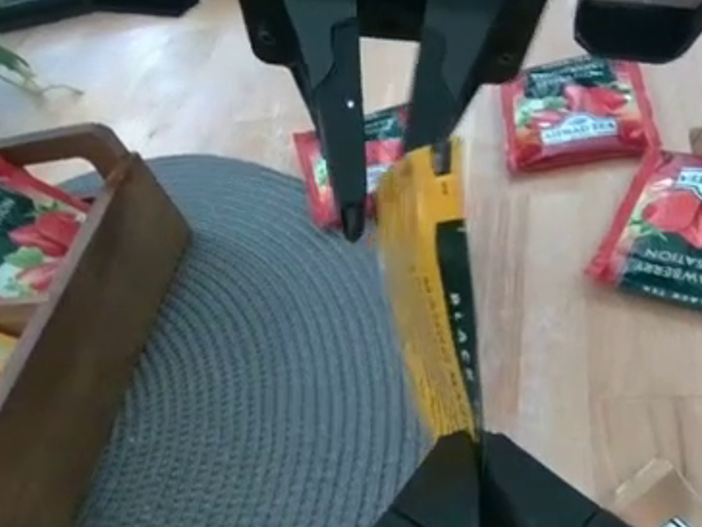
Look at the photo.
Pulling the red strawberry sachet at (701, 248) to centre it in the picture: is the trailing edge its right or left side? Right
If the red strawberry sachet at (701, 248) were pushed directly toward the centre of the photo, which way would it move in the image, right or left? Left
